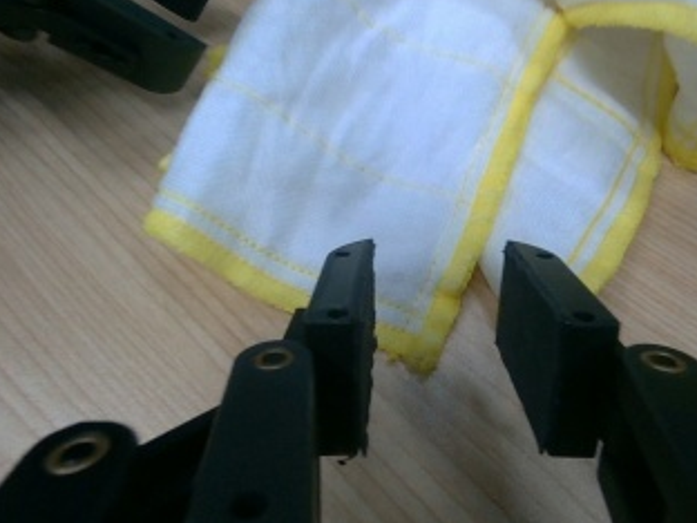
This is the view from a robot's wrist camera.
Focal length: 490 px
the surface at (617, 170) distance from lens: 14.6 centimeters
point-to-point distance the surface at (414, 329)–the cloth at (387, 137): 5.9 centimeters
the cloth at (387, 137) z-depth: 14.7 centimeters
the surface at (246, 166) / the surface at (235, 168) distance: 0.3 centimeters
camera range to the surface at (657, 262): 13.7 centimeters
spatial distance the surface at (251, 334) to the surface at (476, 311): 6.3 centimeters
